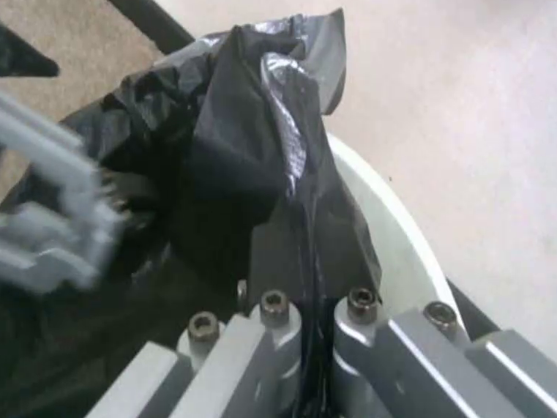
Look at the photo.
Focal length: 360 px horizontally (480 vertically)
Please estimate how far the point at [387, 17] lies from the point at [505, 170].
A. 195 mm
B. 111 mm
A.
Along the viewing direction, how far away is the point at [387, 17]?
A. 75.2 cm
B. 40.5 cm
B.
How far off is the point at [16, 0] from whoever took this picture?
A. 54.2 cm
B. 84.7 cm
A.
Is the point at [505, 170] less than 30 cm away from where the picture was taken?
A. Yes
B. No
B.
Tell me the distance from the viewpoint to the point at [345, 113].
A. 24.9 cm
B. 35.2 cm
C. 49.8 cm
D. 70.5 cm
C.
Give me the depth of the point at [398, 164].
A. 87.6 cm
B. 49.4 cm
B.
